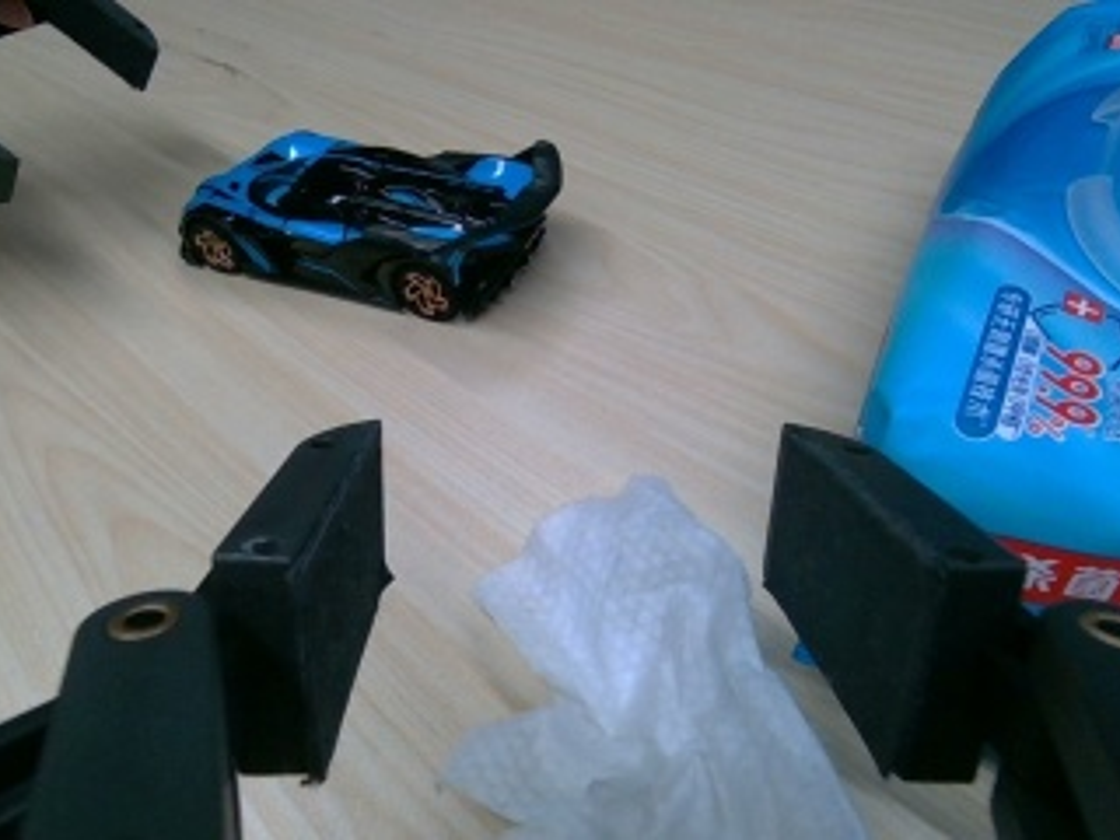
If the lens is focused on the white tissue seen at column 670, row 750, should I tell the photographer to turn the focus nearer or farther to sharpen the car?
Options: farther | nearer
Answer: farther
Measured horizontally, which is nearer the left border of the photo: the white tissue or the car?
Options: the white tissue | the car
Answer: the car
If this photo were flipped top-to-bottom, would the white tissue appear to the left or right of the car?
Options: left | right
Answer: right
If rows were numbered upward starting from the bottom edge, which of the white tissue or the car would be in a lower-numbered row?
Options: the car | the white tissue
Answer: the white tissue
